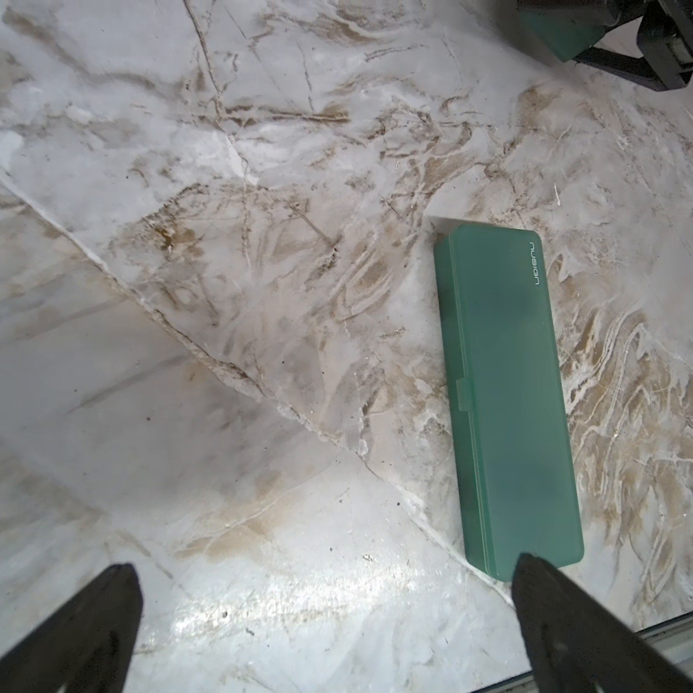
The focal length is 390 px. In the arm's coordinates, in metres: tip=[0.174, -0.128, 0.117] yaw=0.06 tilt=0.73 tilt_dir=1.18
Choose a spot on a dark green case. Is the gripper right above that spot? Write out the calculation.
Dark green case: at (516, 482)
Where the gripper would land: (248, 504)
Offset right in the picture ≈ 0.147 m
Offset up in the picture ≈ 0.006 m
Picture right, in the arm's axes = (cos(yaw), sin(yaw)) = (cos(0.06), sin(0.06)) = (0.998, 0.060)
Picture up, in the arm's axes = (-sin(yaw), cos(yaw)) = (-0.060, 0.998)
Move = offset right * picture right + offset up * picture up = 0.147 * (0.998, 0.060) + 0.006 * (-0.060, 0.998) = (0.146, 0.015) m
New position = tip + move = (0.174, -0.128) + (0.146, 0.015) = (0.320, -0.113) m
Length of the move = sqrt(0.146^2 + 0.015^2) = 0.147 m
Lined up (within 0.02 m)? 0.147 >= 0.02, so no
